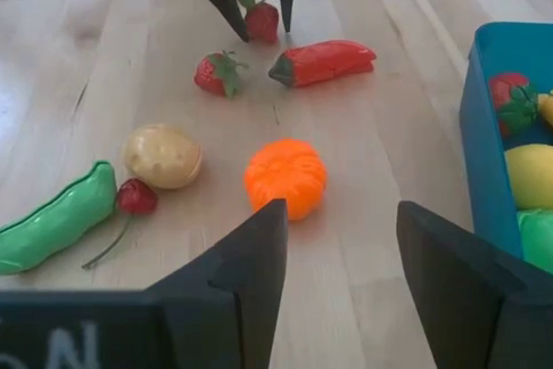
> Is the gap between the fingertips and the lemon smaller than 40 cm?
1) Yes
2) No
1
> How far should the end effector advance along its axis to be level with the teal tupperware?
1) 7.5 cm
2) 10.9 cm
2
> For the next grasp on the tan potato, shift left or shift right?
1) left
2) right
1
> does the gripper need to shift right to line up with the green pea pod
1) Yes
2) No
2
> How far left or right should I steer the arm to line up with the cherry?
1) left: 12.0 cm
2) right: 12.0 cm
1
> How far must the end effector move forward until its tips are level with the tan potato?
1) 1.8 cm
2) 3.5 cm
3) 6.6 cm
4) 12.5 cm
4
